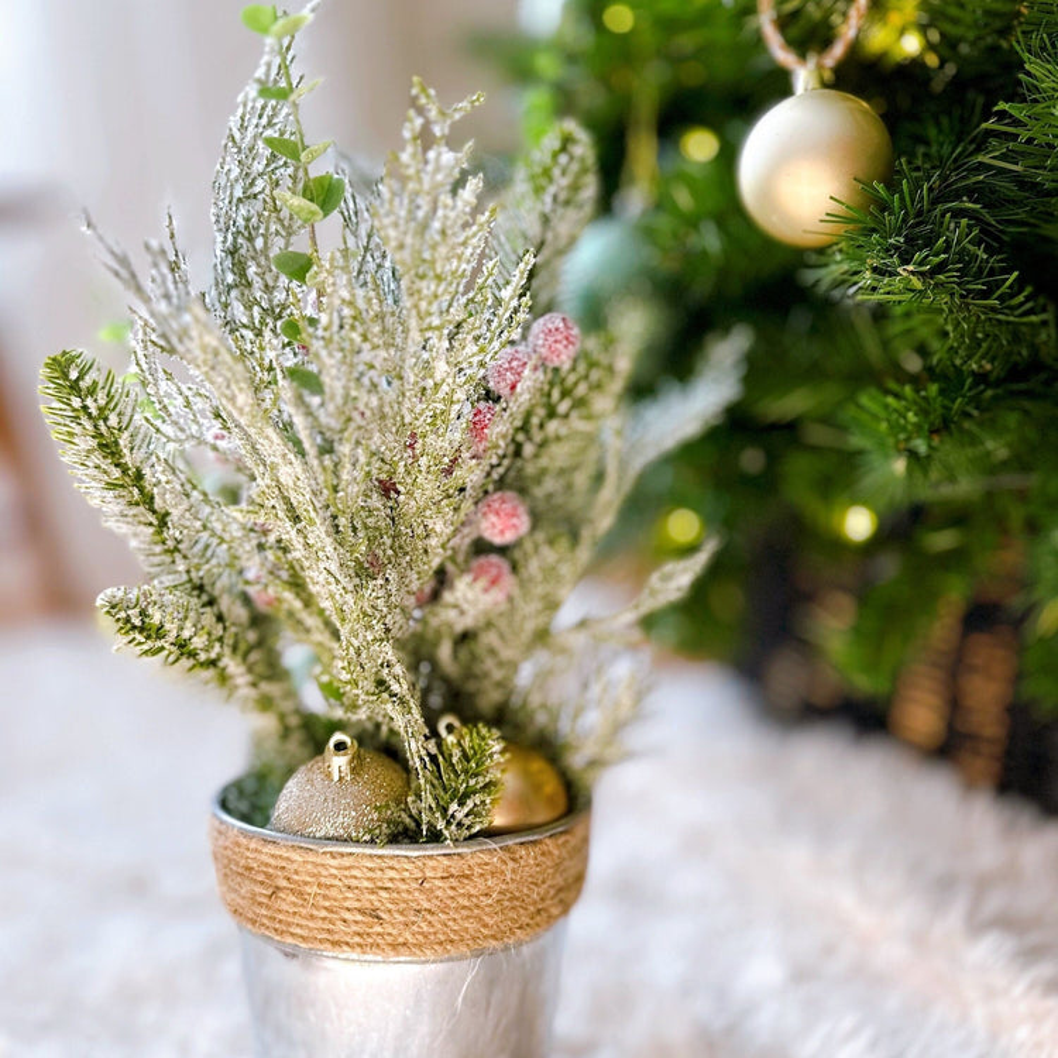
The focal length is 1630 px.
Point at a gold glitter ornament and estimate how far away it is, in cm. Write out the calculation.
Pixel: (342, 794)
Endpoints: (272, 813), (406, 777)
Size in pixels = sqrt((406 - 272)**2 + (813 - 777)**2) = 139 px
Physical size ~ 4.5 cm
Distance from the camera = focal length * physical size / size in pixels = 1630 * 4.5 / 139 = 52.8 cm
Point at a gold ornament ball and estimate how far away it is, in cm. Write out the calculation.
Pixel: (811, 164)
Endpoints: (758, 223), (866, 105)
Size in pixels = sqrt((866 - 758)**2 + (223 - 105)**2) = 160 px
Physical size ~ 5.5 cm
Distance from the camera = focal length * physical size / size in pixels = 1630 * 5.5 / 160 = 56.0 cm
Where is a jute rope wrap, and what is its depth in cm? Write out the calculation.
Pixel: (399, 890)
Endpoints: (219, 888), (577, 890)
Size in pixels = sqrt((577 - 219)**2 + (890 - 888)**2) = 358 px
Physical size ~ 11.4 cm
Distance from the camera = focal length * physical size / size in pixels = 1630 * 11.4 / 358 = 51.9 cm
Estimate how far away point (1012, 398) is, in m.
0.59
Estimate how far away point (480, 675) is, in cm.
58.1
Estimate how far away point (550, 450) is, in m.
0.58
